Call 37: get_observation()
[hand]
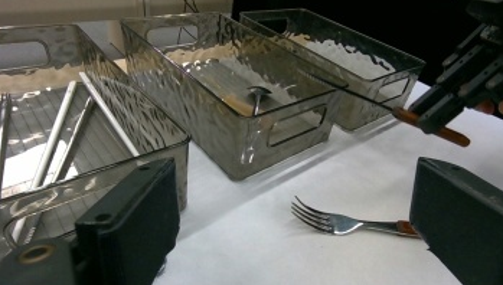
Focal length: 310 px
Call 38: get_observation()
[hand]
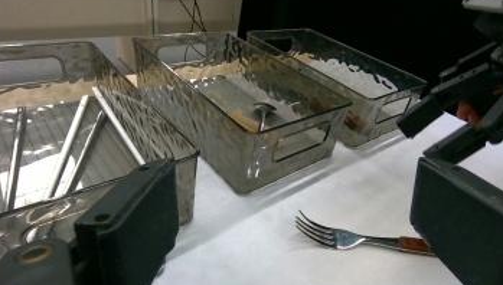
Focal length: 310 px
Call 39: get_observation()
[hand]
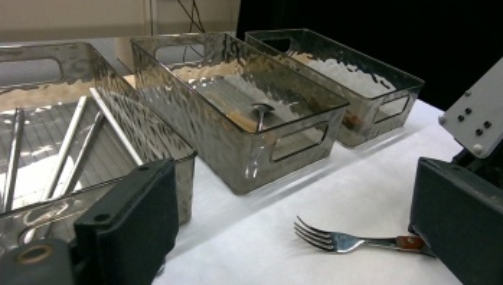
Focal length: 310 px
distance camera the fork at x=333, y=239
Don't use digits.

twenty-eight centimetres

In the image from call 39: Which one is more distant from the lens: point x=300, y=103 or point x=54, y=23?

point x=54, y=23

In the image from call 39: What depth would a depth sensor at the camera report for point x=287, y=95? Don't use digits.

forty-three centimetres

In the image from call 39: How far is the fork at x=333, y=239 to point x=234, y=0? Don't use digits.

one hundred seventy-four centimetres

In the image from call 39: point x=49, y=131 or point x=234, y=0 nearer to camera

point x=49, y=131

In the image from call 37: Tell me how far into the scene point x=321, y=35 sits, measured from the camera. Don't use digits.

fifty-seven centimetres

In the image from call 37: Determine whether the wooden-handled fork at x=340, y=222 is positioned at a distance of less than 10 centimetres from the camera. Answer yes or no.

no

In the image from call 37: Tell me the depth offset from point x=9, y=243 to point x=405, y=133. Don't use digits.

twenty-four centimetres

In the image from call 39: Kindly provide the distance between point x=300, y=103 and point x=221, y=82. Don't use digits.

seventeen centimetres

